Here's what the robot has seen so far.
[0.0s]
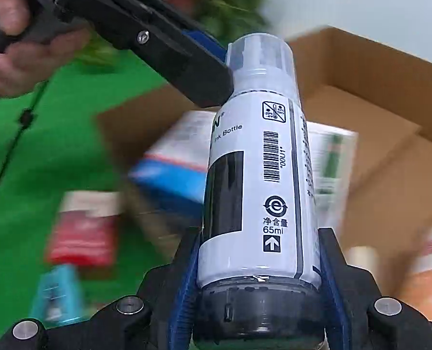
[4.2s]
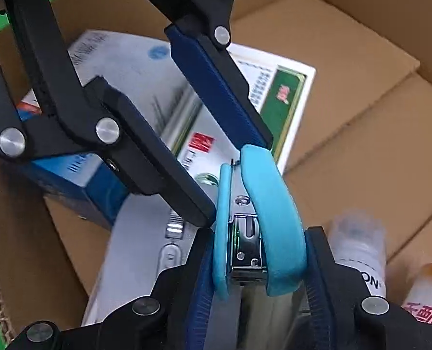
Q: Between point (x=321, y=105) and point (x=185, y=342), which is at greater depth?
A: point (x=321, y=105)
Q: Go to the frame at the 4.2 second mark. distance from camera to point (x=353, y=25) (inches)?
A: 11.2
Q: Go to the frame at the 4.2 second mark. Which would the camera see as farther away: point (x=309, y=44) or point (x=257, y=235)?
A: point (x=309, y=44)
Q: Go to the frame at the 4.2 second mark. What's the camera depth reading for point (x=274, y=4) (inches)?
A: 11.7
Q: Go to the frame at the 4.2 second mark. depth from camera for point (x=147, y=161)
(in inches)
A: 4.0
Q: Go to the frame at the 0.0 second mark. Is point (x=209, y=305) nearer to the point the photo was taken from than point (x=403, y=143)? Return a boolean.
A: True
